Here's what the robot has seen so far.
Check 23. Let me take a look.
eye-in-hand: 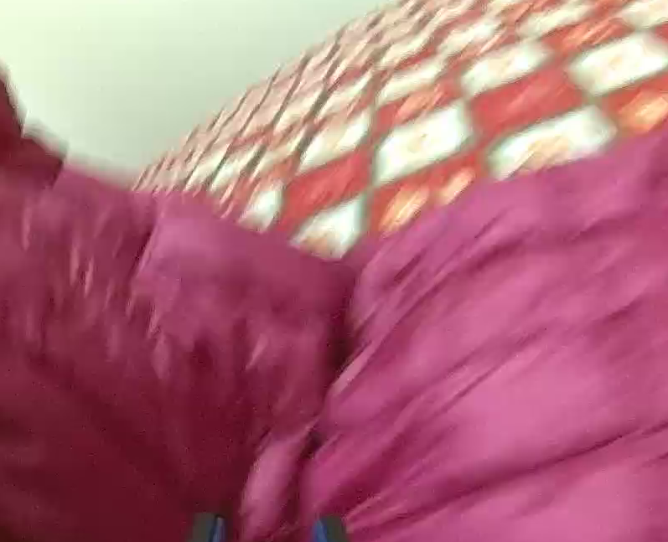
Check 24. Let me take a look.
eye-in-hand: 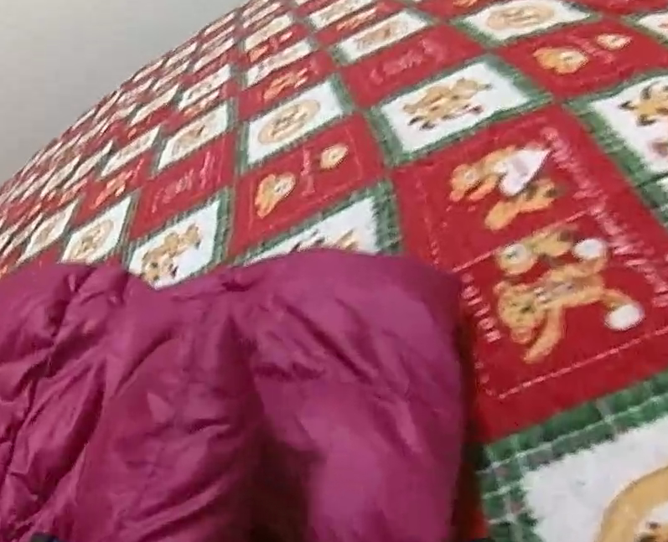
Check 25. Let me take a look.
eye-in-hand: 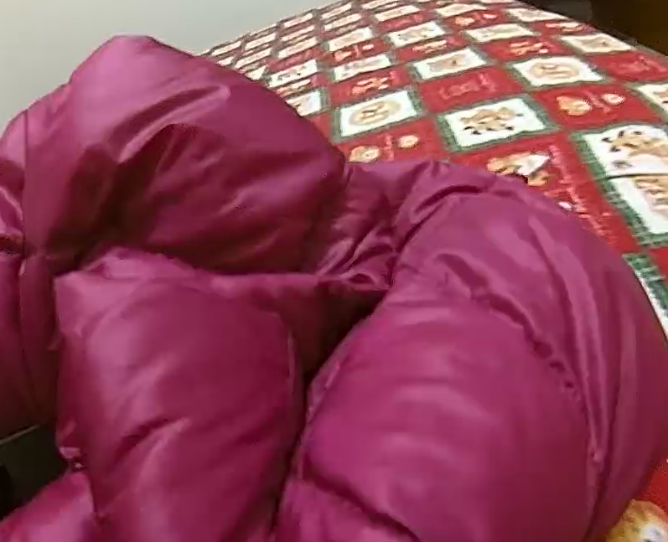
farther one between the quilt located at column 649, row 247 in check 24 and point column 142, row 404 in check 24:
quilt located at column 649, row 247 in check 24
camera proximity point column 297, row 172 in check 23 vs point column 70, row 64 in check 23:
point column 297, row 172 in check 23
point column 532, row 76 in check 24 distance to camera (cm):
25.1
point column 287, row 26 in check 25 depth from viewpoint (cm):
111.3
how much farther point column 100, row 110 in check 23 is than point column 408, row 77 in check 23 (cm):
139.9
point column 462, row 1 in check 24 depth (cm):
39.1
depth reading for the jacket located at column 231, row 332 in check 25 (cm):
10.0
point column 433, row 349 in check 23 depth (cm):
19.8
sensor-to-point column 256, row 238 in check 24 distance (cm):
25.5
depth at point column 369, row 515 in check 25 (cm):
7.1
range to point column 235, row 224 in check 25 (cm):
12.8
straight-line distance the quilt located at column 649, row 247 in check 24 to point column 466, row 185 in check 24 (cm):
8.1
